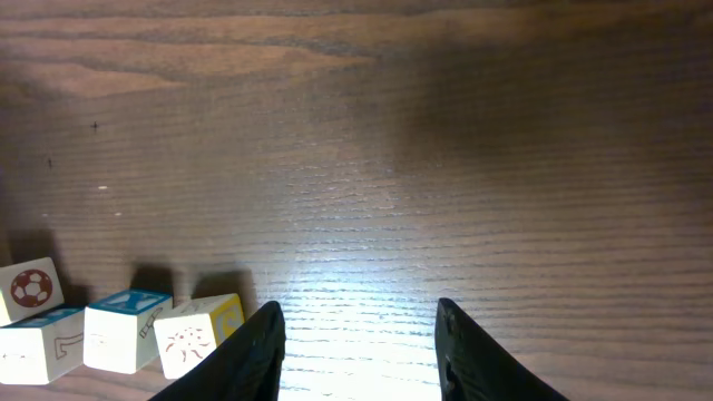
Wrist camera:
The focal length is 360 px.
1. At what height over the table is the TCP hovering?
90 millimeters
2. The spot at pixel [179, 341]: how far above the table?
30 millimeters
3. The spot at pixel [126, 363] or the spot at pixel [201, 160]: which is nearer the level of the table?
the spot at pixel [201, 160]
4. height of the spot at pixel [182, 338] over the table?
30 millimeters
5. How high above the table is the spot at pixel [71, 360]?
15 millimeters
